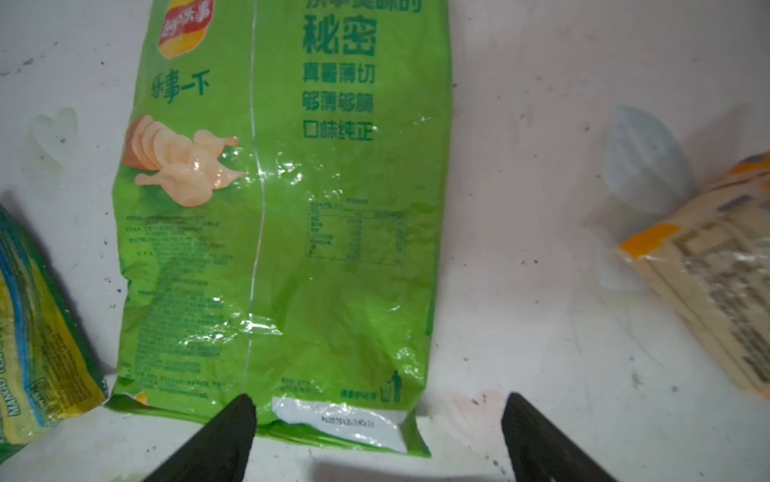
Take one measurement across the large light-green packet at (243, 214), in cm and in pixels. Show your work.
Actual span ≈ 16.8 cm
Edge pixels: (114, 205), (441, 228)
Apparent span = sqrt((441 - 114)^2 + (228 - 205)^2) = 328 px
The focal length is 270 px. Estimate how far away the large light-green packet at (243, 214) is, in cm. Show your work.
Depth = focal length * actual span / apparent span = 270 * 16.8 / 328 = 13.8 cm
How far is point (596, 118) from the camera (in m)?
0.132
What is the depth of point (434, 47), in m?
0.120
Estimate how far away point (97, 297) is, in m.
0.168
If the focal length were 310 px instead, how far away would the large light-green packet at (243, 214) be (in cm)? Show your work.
Depth = focal length * actual span / apparent span = 310 * 16.8 / 328 = 15.9 cm
